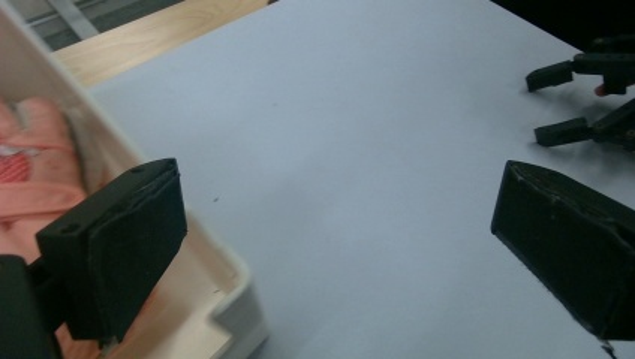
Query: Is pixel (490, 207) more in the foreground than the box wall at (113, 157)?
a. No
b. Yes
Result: a
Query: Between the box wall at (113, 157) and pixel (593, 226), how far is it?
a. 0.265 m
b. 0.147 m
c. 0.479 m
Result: a
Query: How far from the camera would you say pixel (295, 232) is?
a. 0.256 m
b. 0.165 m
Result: a
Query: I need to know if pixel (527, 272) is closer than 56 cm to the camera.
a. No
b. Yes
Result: b
